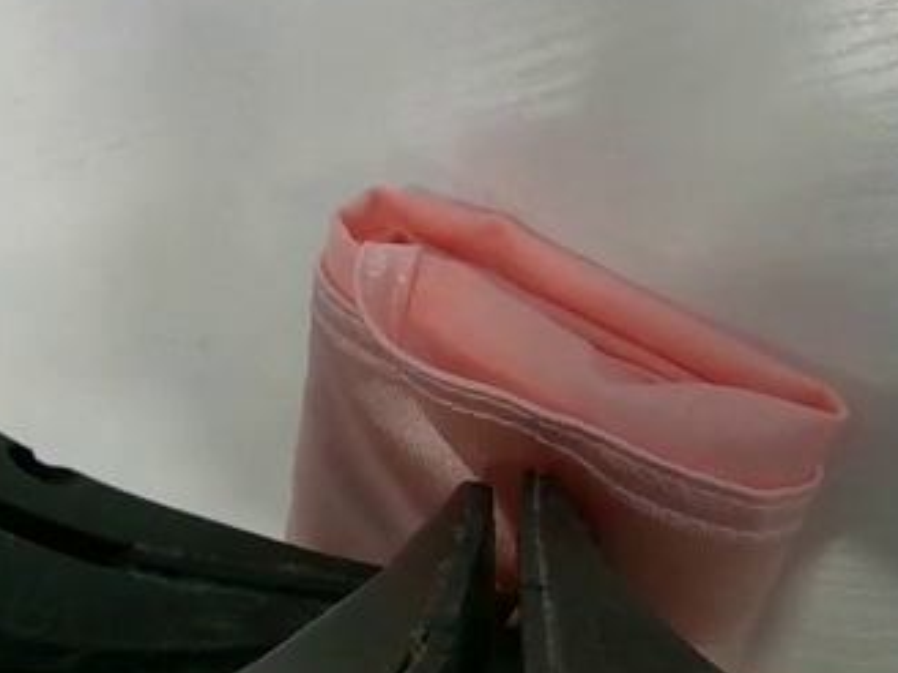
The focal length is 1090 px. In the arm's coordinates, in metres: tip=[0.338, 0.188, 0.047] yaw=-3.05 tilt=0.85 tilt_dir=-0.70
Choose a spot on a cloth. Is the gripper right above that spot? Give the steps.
Cloth: pixel (475, 354)
Where the gripper would land: (515, 498)
Gap right in the picture ≈ -0.007 m
Gap up in the picture ≈ 0.019 m
Picture right, in the arm's axes = (cos(yaw), sin(yaw)) = (cos(-3.05), sin(-3.05)) = (-0.996, -0.091)
Picture up, in the arm's axes = (-sin(yaw), cos(yaw)) = (0.091, -0.996)
Move = gap right × picture right + gap up × picture up = -0.007 × (-0.996, -0.091) + 0.019 × (0.091, -0.996) = (0.009, -0.018) m
Goal = tip + move = (0.338, 0.188) + (0.009, -0.018) = (0.347, 0.170) m
Length of the move = √(0.009² + (-0.018)²) = 0.02012 m
Lined up (within 0.02 m)? 0.02012 ≥ 0.02, so no
